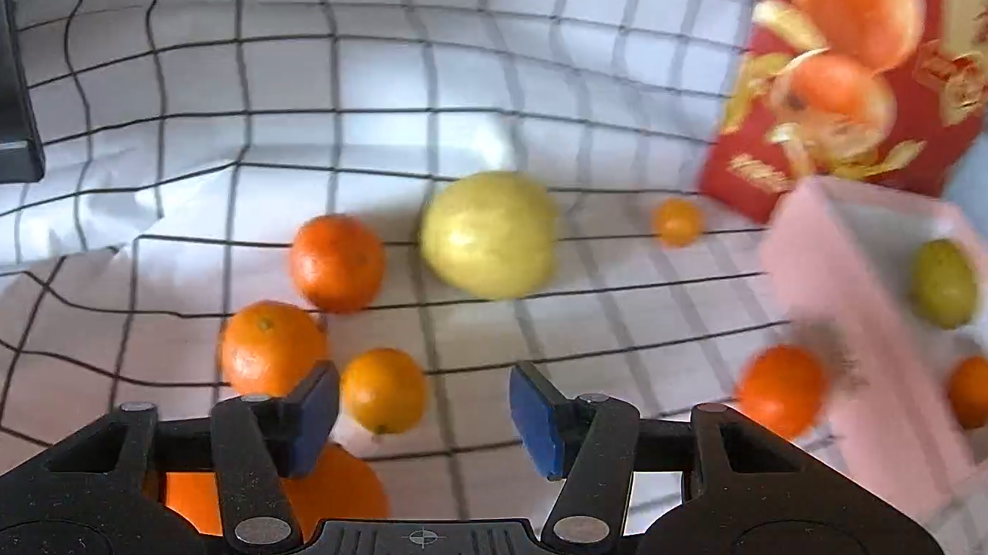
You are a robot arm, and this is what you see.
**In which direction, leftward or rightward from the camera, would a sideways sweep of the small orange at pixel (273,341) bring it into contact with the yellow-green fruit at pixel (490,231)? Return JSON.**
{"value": "rightward"}

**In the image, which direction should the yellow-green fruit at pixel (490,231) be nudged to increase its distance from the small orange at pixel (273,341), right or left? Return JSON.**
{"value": "right"}

